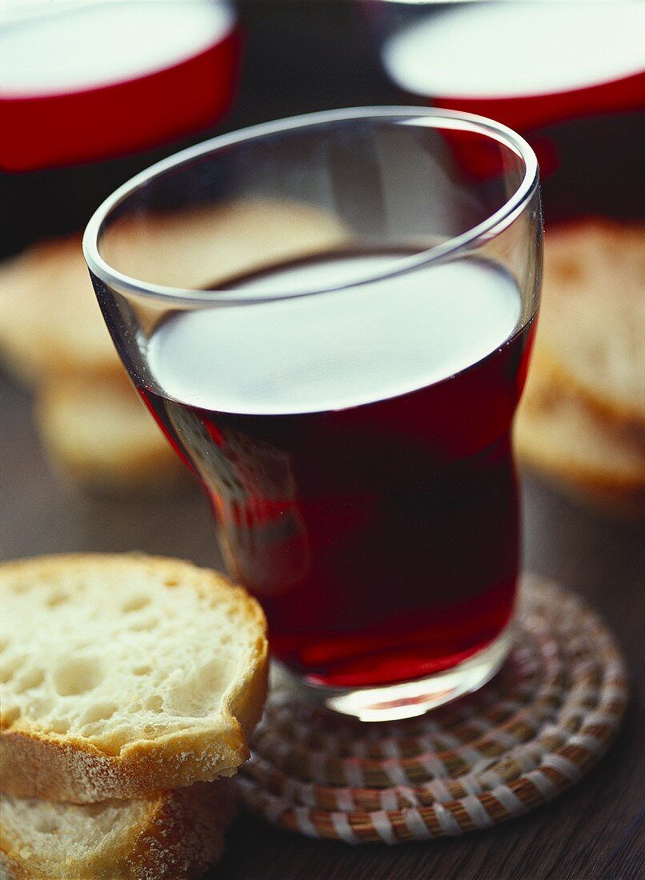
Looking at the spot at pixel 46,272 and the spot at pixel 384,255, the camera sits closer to the spot at pixel 384,255.
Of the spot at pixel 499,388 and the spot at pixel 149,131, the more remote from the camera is the spot at pixel 149,131.
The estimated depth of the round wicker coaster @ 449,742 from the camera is 12 inches.
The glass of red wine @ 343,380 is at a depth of 12 inches.
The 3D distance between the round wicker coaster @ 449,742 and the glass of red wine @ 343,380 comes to 3 inches.
